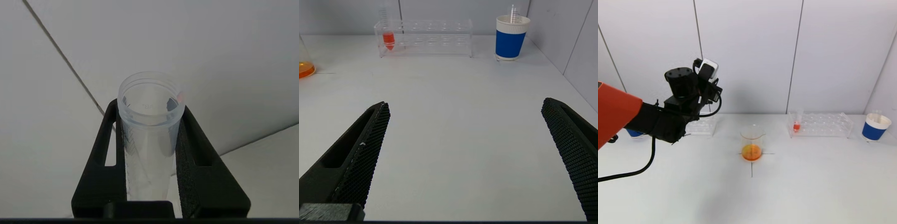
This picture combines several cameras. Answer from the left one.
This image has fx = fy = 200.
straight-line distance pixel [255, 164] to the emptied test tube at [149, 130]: 12.8 inches
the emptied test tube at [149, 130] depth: 3.9 inches
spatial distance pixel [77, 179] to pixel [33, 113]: 6.1 inches
